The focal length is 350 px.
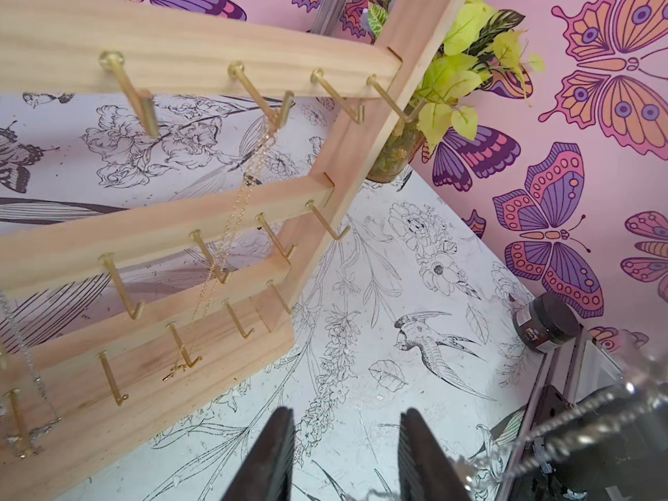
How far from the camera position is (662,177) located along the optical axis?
0.481m

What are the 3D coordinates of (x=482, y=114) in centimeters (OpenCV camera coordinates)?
(27.1, -23.4, 61.4)

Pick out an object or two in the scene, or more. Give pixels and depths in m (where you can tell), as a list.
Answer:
- jewelry display stand (202, 68): 0.121 m
- necklace (240, 204)
- blurred silvery strand (603, 427)

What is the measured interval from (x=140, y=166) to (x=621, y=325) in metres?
0.759

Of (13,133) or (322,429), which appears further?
(13,133)

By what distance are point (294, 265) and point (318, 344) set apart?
117 millimetres

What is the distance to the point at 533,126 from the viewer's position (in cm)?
56.8

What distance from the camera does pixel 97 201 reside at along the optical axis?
36.4 cm

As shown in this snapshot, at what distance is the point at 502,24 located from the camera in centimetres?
47.9

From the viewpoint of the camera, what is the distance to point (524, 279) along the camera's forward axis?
0.662 meters

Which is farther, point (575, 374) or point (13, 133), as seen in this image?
point (575, 374)

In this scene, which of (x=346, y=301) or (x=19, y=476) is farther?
(x=346, y=301)

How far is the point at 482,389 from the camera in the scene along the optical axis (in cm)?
44.5

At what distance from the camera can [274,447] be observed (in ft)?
0.272

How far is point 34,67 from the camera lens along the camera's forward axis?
0.093 m

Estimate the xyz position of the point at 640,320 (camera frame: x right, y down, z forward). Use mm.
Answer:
(503, 106, 558)

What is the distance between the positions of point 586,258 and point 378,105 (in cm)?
56.0

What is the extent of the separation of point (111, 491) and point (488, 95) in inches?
26.92
